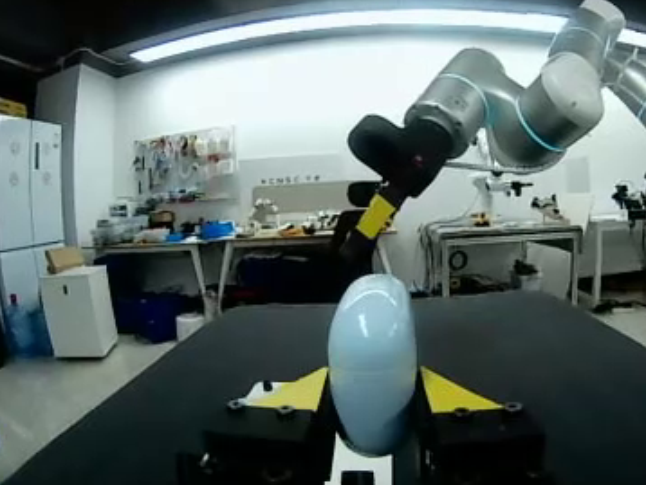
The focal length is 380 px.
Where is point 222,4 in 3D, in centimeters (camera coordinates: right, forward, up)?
(-95.7, 279.6, 205.2)

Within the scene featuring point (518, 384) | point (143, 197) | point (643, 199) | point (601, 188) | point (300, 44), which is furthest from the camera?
point (143, 197)

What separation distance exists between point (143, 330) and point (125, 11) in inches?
117.20

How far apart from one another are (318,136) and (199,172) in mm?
1158

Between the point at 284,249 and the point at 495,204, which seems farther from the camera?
the point at 284,249

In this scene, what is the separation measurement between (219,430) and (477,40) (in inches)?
143.04

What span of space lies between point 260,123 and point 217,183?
0.661 meters

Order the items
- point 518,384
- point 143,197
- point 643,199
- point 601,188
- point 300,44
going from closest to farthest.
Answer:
point 518,384 → point 643,199 → point 601,188 → point 300,44 → point 143,197

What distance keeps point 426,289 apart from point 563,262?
1.255m

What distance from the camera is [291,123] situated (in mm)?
3230

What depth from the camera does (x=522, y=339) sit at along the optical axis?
0.491 meters

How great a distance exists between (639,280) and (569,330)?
340.6cm

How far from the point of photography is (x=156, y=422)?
350 millimetres

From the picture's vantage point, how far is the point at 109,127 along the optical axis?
3.495 m

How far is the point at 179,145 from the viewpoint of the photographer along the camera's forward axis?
3404 millimetres

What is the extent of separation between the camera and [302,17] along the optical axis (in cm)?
265.2

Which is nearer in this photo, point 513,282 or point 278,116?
point 513,282

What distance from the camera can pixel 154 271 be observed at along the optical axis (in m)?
3.335

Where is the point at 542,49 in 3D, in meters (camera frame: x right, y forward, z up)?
(1.960, 2.747, 1.793)

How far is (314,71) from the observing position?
10.404 feet

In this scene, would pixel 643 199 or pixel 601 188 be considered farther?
pixel 601 188

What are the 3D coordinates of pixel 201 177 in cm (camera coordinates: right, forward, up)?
(-114.0, 337.8, 58.6)

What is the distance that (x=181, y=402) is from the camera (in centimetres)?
39.5
